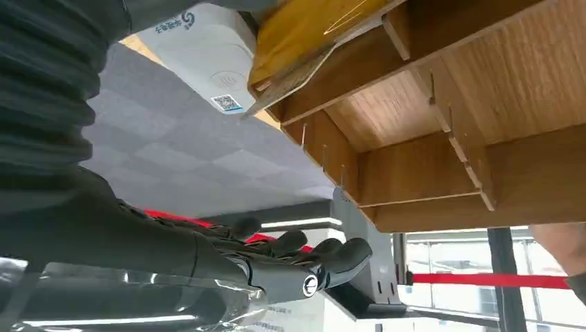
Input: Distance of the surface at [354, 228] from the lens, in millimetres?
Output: 1339 millimetres
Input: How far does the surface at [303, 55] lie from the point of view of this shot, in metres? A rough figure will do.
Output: 0.17 metres
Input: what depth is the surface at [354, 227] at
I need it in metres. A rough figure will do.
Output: 1.34 metres
